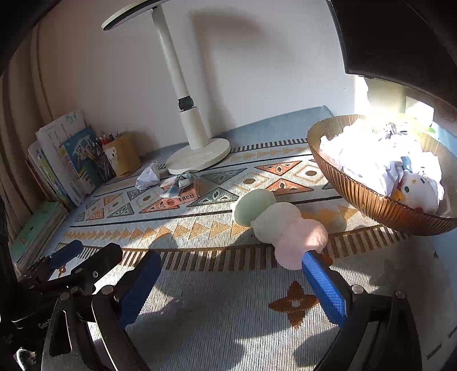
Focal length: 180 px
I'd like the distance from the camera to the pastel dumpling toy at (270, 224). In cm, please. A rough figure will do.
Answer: 17 centimetres.
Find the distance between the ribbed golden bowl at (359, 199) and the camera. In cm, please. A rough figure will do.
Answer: 12 centimetres.
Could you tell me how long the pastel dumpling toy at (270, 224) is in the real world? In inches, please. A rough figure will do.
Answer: 2 inches.
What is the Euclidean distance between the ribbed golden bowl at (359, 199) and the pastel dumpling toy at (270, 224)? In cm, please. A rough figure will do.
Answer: 9 centimetres.
